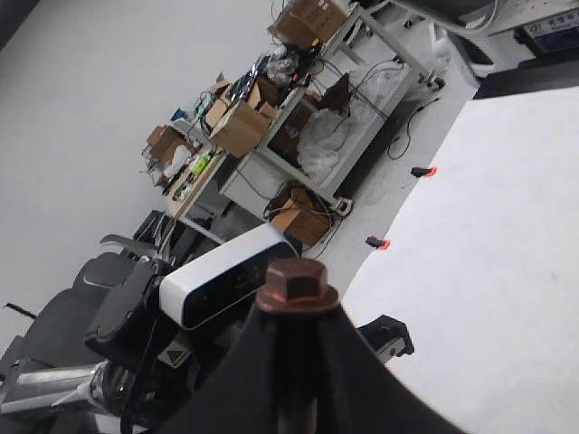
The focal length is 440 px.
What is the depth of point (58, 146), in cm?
389.7
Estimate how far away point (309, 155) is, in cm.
280.7
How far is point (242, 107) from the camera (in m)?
2.418
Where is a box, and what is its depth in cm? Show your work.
Location: (242, 128)
Opposite edges: (227, 149), (254, 110)
Size in the image = sqrt((254 - 227)**2 + (149 - 110)**2) = 47 px
Physical size ~ 27.3 cm
Depth = focal length * physical size / size in the image = 440 * 27.3 / 47 = 255.6 cm
